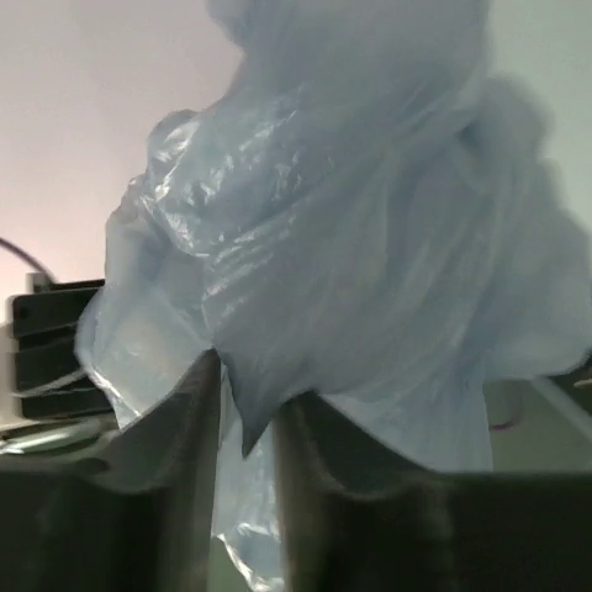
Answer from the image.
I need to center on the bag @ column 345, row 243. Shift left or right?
Relative to my fingers, the bag @ column 345, row 243 is on my right.
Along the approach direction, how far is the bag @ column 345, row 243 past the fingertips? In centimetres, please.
The fingertips would draw level with the bag @ column 345, row 243 after a forward move of 0.8cm.
